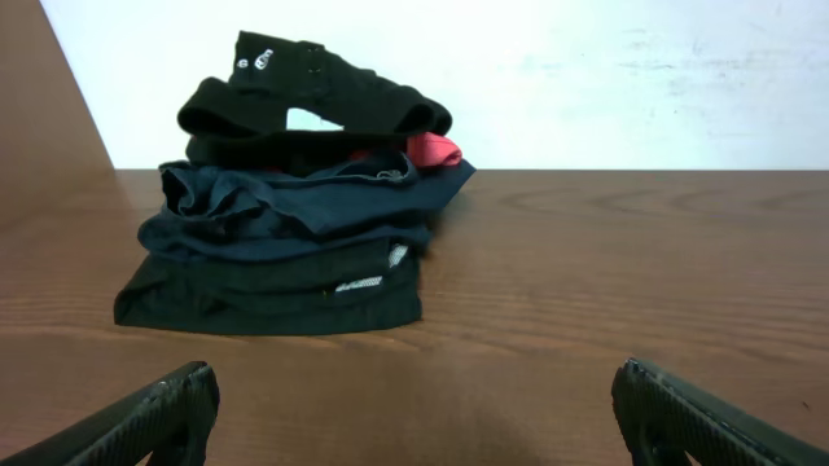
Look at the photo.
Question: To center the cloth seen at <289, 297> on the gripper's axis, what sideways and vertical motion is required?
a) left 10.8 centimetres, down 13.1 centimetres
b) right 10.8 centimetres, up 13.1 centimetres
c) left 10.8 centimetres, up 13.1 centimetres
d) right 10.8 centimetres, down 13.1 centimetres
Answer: a

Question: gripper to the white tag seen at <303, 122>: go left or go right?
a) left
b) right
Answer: a

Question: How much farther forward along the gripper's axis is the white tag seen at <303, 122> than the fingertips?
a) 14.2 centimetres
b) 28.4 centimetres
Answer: b

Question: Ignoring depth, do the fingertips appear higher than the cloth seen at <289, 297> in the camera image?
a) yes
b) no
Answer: b

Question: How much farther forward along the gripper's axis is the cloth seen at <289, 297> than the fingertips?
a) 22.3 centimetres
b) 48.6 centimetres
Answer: a

